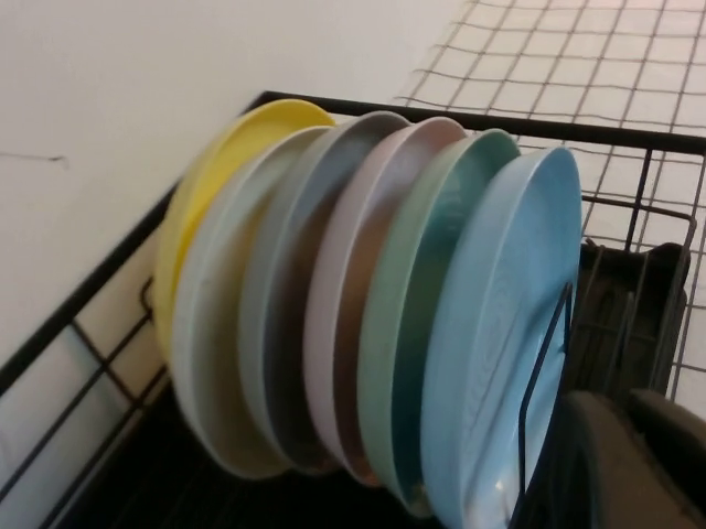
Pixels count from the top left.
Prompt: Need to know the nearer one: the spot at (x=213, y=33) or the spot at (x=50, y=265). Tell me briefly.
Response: The nearer one is the spot at (x=50, y=265).

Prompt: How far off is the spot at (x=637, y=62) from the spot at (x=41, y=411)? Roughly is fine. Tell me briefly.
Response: Estimated: 667 millimeters.

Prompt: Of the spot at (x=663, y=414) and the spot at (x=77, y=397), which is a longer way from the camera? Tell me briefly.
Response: The spot at (x=77, y=397) is the more distant one.

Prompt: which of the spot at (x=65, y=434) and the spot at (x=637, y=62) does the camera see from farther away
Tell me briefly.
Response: Farther: the spot at (x=637, y=62)

